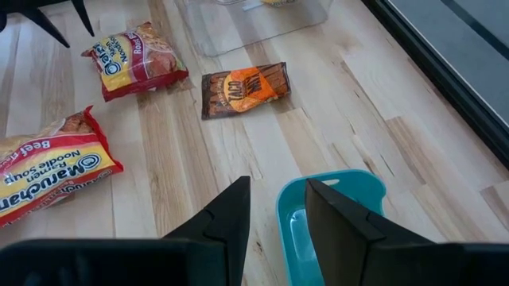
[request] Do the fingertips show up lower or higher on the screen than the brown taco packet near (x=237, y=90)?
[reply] Lower
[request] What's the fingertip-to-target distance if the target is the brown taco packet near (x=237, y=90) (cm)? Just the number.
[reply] 27.1
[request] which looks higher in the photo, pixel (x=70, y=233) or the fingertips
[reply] The fingertips
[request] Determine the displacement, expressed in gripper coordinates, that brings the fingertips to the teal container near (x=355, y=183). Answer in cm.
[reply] right by 8.9, down by 7.1 and forward by 13.0
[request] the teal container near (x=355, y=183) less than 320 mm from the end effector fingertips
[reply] Yep
